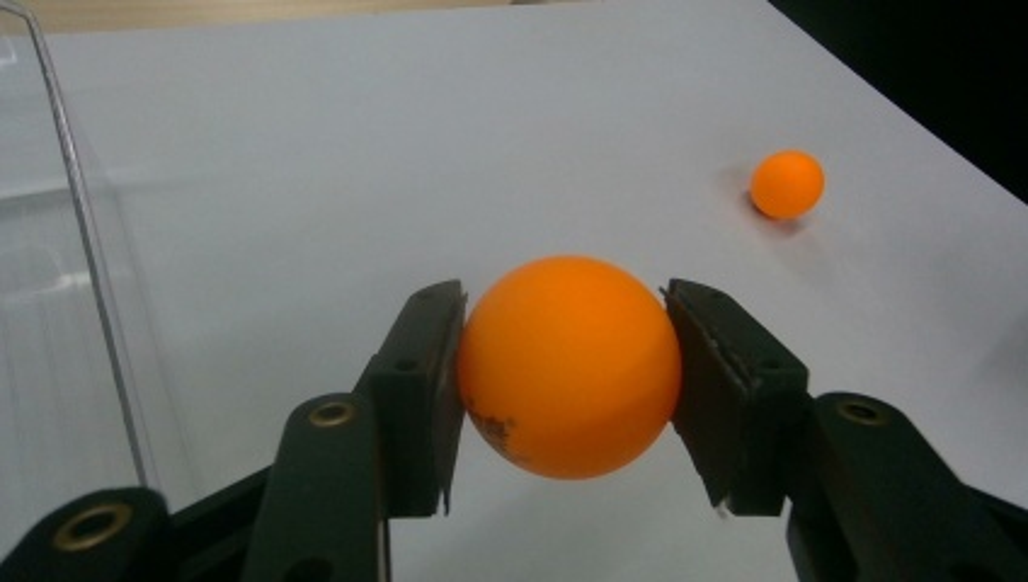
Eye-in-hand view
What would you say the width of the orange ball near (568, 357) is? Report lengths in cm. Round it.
4 cm
